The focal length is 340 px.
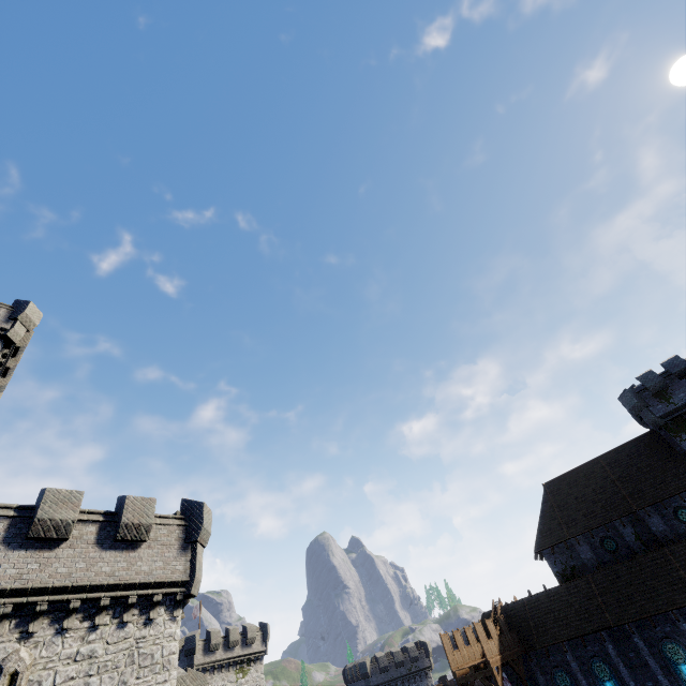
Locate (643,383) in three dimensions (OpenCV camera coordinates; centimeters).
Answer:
(2709, 362, 3091)

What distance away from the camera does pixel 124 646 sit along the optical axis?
1324 cm

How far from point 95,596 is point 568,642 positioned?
109ft

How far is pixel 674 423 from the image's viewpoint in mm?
29062

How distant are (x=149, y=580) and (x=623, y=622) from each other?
3176cm

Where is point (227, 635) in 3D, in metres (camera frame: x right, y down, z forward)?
(-14.55, 36.88, 43.31)

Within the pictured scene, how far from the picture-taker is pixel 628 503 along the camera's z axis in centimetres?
2939

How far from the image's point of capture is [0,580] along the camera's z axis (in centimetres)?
1187

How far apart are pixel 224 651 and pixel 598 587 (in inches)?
1657

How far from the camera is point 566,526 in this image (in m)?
31.8

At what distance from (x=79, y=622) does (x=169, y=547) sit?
378 centimetres

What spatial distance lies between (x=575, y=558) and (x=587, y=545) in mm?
1740

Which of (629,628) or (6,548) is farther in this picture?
(629,628)

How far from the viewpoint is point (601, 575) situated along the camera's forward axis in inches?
1093

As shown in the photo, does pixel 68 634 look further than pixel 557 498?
No

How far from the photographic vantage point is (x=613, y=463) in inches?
1293

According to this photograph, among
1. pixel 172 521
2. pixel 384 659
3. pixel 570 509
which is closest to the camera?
pixel 172 521

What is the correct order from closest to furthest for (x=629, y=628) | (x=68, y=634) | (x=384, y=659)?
1. (x=68, y=634)
2. (x=629, y=628)
3. (x=384, y=659)

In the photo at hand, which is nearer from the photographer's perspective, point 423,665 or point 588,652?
point 588,652

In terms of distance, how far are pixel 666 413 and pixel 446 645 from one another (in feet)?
86.7

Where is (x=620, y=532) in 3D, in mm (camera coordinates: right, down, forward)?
(23540, 16073, 29141)

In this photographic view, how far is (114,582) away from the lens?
1388 centimetres

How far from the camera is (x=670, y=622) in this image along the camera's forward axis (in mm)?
23547
